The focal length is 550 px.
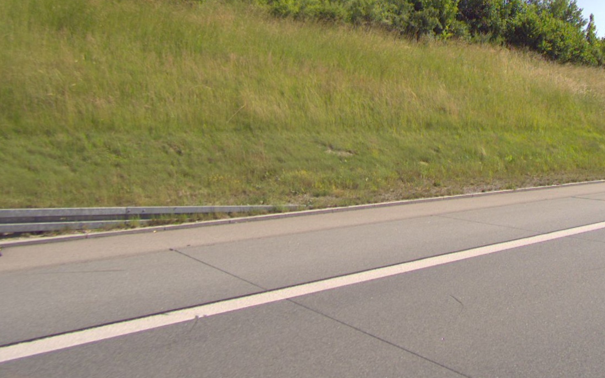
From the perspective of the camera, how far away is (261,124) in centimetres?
1407

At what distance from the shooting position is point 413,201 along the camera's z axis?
1194 centimetres

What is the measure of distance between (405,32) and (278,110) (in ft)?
49.5

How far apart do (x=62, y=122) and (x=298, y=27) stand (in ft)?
38.5

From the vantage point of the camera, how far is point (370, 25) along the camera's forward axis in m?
26.2

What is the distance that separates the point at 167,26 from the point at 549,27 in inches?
1051

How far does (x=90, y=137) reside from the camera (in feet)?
37.6

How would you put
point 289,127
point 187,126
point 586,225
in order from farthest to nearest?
point 289,127 > point 187,126 > point 586,225

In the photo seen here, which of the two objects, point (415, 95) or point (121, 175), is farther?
point (415, 95)

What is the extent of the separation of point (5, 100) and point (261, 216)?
5.95 m

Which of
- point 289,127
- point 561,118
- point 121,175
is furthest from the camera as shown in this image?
point 561,118

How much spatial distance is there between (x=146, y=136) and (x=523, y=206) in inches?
319

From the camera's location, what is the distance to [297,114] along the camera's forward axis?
49.9 ft

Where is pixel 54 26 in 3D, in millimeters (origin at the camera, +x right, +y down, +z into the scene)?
(-6744, -4315, 15486)

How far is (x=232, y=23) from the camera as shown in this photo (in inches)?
742

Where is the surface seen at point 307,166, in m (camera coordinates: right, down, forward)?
(0.15, -0.52, 12.99)

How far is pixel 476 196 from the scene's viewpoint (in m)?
12.8

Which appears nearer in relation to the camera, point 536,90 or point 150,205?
point 150,205

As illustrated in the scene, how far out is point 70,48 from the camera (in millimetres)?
13985

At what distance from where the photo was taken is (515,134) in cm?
2002

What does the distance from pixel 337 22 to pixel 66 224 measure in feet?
59.6

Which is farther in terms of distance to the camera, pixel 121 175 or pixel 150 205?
pixel 121 175

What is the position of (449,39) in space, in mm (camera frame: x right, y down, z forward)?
(8103, -7879, 28787)
